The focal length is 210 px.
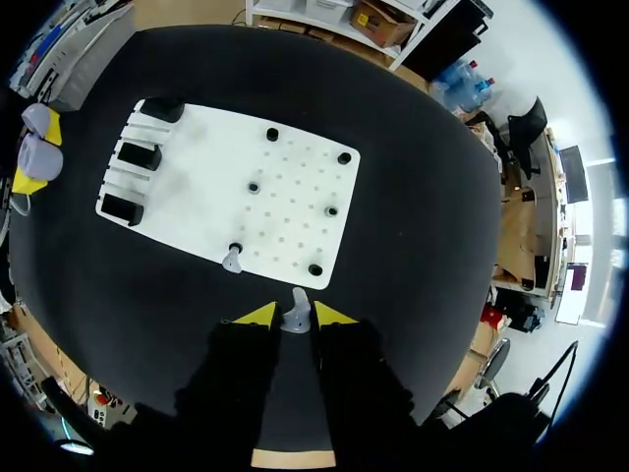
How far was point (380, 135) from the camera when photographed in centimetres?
23.1

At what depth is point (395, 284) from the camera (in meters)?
0.230

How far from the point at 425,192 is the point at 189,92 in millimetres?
334

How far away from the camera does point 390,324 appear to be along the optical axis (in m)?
0.228

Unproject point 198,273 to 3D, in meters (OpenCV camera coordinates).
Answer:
(-0.107, 0.046, 0.191)

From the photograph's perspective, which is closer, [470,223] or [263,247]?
[263,247]

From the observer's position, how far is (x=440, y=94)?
3.637ft

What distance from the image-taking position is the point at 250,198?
0.198 meters

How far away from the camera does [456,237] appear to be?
253 millimetres

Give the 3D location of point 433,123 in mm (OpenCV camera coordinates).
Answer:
(209, -169, 251)

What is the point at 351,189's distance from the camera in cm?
21.6

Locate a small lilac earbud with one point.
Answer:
(297, 317)

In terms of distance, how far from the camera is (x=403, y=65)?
1138mm

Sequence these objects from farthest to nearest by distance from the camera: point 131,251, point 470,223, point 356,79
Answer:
point 470,223 → point 356,79 → point 131,251

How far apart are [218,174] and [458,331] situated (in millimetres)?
436

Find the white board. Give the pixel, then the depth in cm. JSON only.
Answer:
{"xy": [198, 177], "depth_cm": 18.8}

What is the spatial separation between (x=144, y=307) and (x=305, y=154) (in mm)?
253

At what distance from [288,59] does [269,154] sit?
0.512 ft
